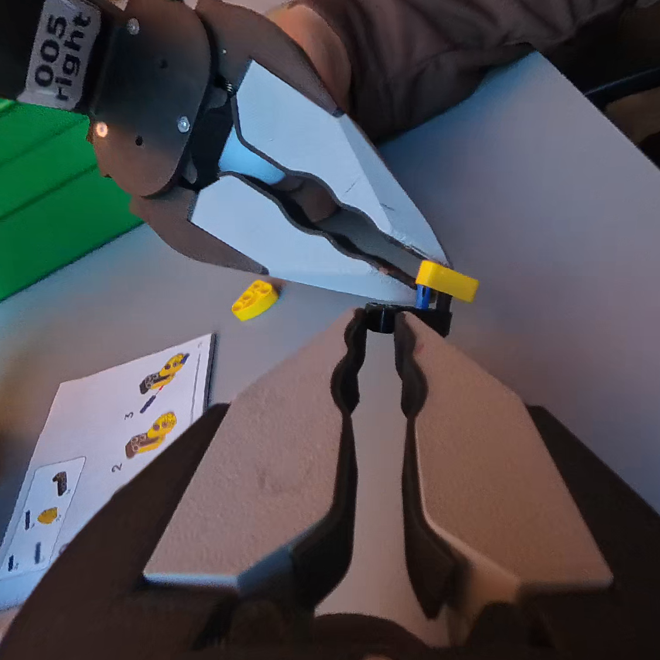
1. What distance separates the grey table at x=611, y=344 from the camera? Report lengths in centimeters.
16.9 cm
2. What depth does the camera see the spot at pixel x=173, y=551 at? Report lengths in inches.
2.7 in
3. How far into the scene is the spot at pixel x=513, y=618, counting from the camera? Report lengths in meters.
0.055 m
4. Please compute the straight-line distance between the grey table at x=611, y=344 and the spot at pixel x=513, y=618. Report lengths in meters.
0.146 m
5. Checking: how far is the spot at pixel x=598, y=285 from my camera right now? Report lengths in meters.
0.186 m
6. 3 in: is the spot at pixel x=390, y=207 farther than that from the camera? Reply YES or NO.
YES
